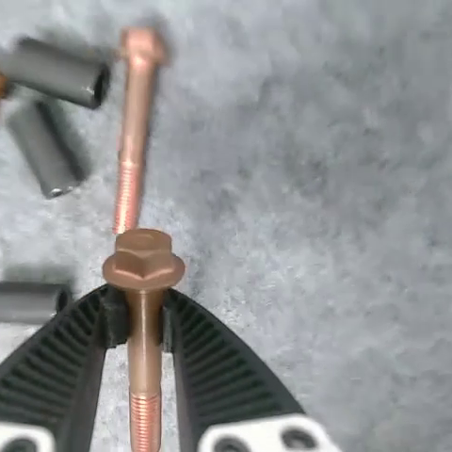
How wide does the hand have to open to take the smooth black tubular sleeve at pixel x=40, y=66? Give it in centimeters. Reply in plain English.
To grasp the smooth black tubular sleeve at pixel x=40, y=66, the gripper must open about 1.7 cm.
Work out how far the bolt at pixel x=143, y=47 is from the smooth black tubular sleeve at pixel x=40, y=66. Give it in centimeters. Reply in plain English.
The distance from the bolt at pixel x=143, y=47 to the smooth black tubular sleeve at pixel x=40, y=66 is 3.9 cm.
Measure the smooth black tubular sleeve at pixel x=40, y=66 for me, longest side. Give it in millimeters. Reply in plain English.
From one end to the other, the smooth black tubular sleeve at pixel x=40, y=66 is roughly 37 mm.
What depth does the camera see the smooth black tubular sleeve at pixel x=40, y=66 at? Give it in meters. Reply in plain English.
In camera coordinates, the smooth black tubular sleeve at pixel x=40, y=66 has a depth of 0.156 m.
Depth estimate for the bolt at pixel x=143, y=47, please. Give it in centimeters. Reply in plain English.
Measured from the camera, the bolt at pixel x=143, y=47 is 14.8 cm away.
